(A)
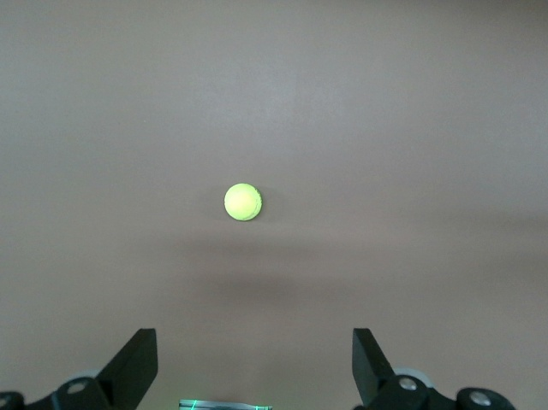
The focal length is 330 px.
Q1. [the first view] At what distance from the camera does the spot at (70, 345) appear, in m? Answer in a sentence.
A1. Looking through the camera, the spot at (70, 345) is about 0.661 m away.

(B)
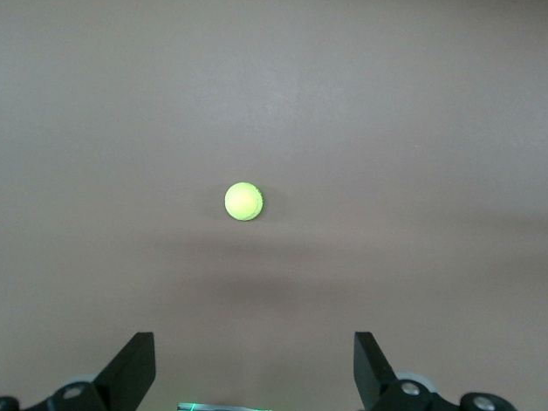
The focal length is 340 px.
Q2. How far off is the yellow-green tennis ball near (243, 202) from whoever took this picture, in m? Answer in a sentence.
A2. The camera sees the yellow-green tennis ball near (243, 202) at a depth of 0.566 m.

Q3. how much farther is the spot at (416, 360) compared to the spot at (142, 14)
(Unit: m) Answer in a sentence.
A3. The depth gap between the spot at (142, 14) and the farther spot at (416, 360) is 0.088 m.

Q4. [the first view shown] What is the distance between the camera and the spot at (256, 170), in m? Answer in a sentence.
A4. The spot at (256, 170) sits 0.608 m from the camera.

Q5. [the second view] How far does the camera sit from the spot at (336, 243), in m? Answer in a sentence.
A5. The depth at the spot at (336, 243) is 0.626 m.

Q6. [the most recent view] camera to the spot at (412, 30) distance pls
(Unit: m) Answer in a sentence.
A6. As far as I can tell, the spot at (412, 30) is 0.571 m from the camera.

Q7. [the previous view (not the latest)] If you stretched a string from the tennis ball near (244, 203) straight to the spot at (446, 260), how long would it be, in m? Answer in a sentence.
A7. The vector from the tennis ball near (244, 203) to the spot at (446, 260) has a length of 0.403 m.

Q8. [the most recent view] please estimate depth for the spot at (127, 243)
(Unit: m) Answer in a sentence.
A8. The z-distance from the camera to the spot at (127, 243) is 0.629 m.

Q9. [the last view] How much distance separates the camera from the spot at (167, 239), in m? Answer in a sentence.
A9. The spot at (167, 239) appears at a camera distance of 0.627 m.

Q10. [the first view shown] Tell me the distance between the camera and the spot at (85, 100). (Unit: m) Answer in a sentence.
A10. The spot at (85, 100) has a depth from the camera of 0.587 m.

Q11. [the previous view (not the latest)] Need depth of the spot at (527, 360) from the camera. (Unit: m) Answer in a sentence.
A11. The estimated depth of the spot at (527, 360) from the camera is 0.668 m.

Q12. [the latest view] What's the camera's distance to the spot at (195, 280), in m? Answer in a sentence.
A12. Along the camera's viewing axis, the spot at (195, 280) is 0.638 m out.

